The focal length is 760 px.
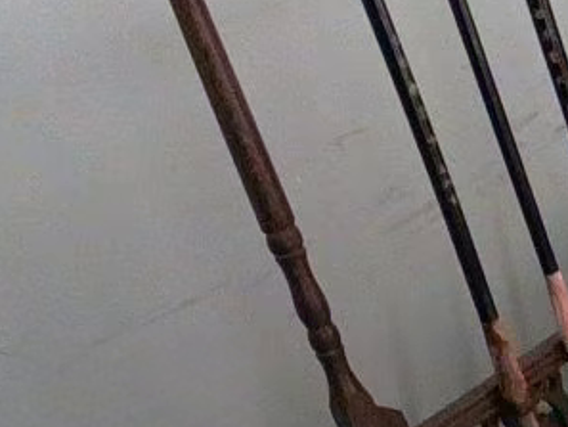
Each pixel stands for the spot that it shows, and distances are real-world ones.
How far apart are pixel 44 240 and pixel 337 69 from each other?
0.558 feet

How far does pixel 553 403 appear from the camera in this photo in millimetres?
295

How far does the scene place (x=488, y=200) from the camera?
0.435 metres

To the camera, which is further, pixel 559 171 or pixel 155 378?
pixel 559 171

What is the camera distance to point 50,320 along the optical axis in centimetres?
34.5

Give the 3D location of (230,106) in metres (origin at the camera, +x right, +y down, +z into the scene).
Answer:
(-0.016, -0.031, 0.222)

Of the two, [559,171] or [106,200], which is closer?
[106,200]

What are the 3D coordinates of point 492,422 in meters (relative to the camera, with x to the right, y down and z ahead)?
(0.081, 0.082, 0.291)

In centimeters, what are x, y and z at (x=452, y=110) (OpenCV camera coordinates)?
(9.2, -5.6, 42.4)

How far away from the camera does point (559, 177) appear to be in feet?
1.479

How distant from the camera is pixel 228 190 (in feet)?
1.226

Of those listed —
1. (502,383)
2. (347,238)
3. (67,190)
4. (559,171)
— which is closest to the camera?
(502,383)

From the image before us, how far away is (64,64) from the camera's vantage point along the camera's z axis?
34.2 centimetres

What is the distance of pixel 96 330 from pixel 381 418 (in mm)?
165

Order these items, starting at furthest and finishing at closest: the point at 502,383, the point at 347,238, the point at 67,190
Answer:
1. the point at 347,238
2. the point at 67,190
3. the point at 502,383

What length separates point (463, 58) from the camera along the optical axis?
424mm

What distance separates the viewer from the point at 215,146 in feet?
1.216

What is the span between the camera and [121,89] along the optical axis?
0.352 meters

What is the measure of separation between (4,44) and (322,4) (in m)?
0.156

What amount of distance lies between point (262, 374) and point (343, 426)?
0.491 feet

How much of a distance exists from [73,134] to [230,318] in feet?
0.382

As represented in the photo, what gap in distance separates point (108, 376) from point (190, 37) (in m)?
0.196

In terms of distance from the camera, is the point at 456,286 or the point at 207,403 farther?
the point at 456,286
